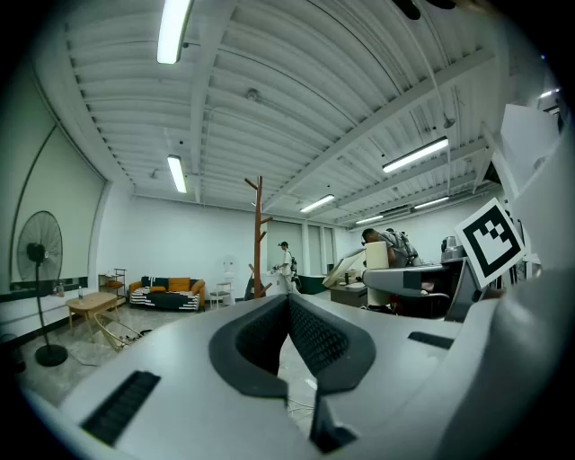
The distance from the camera to the spot at column 252, row 216 is 20.5 feet.
Measured in 3D, the distance from the spot at column 214, row 158 to the spot at column 225, row 263 is 13.1 feet.
A string stretched from the spot at column 294, row 119 to the spot at column 252, row 216 would measure 15.5 feet.
The distance from the camera to the spot at column 294, row 119 is 7.1 feet.
When the spot at column 317, row 113 and the spot at column 214, row 158 are compared by camera distance, the farther is the spot at column 214, row 158.
The distance from the spot at column 409, row 216 to the spot at column 216, row 230 is 32.8 feet.
